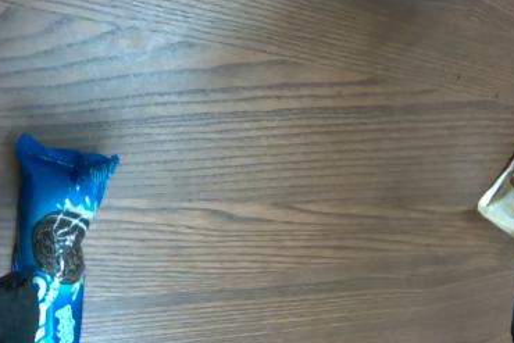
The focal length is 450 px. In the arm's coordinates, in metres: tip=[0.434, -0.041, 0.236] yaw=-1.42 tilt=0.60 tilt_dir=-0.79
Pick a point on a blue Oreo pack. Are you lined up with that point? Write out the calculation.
Blue Oreo pack: pixel (67, 174)
Going straight down, the gripper lands at: (98, 155)
Gap right in the image ≈ -0.020 m
Gap up in the image ≈ -0.009 m
Image right, in the arm's axes = (cos(yaw), sin(yaw)) = (cos(-1.42), sin(-1.42)) = (0.150, -0.989)
Image up, in the arm's axes = (-sin(yaw), cos(yaw)) = (0.989, 0.150)
Move = gap right × image right + gap up × image up = -0.020 × (0.150, -0.989) + (-0.009) × (0.989, 0.150) = (-0.012, 0.018) m
Target = tip + move = (0.434, -0.041) + (-0.012, 0.018) = (0.422, -0.023) m
Length of the move = √((-0.012)² + 0.018²) = 0.022 m
Lined up (within 0.02 m)? 0.022 ≥ 0.02, so no
